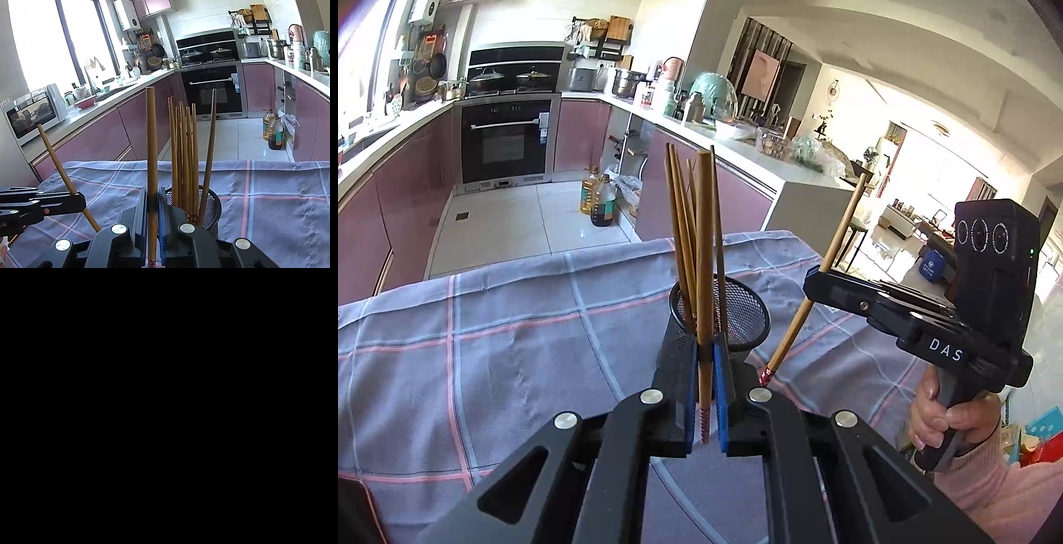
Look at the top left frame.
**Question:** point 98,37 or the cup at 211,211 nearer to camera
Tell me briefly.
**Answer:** The cup at 211,211, I think.

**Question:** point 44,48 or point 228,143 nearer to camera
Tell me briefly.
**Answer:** Point 44,48, I think.

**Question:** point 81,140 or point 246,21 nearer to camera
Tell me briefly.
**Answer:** Point 81,140, I think.

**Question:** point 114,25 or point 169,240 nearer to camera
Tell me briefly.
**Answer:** Point 169,240, I think.

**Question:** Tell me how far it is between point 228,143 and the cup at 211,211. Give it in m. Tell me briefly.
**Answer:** 1.77 m or so.

